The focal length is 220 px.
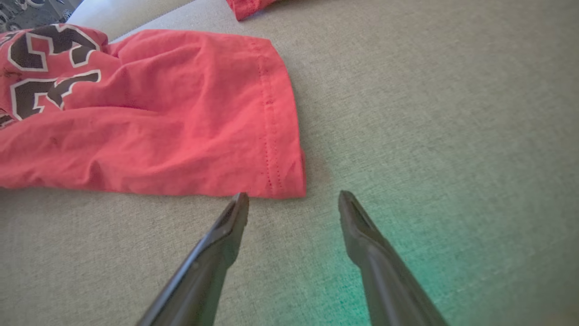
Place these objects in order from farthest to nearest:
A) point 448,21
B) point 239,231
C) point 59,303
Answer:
point 448,21
point 59,303
point 239,231

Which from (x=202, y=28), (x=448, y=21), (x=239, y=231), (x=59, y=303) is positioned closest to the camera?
(x=239, y=231)

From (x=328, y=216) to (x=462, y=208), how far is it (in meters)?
0.061

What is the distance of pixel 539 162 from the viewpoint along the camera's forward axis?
100 millimetres

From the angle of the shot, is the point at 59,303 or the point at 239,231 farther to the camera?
the point at 59,303

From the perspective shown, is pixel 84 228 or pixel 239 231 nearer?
pixel 239 231

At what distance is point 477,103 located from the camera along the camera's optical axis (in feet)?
0.389

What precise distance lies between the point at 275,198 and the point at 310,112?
58 mm

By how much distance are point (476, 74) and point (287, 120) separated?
0.114 metres

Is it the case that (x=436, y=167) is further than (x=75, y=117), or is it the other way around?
(x=75, y=117)

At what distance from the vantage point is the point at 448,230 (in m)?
0.098

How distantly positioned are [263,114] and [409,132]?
0.079 m

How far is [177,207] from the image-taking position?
0.127 meters

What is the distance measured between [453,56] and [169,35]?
0.183 meters

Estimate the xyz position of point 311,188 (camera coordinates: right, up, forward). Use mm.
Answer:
(11, -4, 117)

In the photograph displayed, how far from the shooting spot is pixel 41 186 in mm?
157

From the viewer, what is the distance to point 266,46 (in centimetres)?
14.3

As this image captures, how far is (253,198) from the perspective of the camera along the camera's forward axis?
4.69 inches

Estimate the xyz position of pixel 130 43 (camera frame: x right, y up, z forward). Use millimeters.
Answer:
(-113, 97, 152)

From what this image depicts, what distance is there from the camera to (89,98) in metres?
0.138

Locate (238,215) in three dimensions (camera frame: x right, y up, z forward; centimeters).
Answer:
(-2.1, -1.4, 9.3)

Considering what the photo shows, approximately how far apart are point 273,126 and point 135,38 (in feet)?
0.416

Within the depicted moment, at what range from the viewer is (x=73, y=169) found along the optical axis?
0.138m
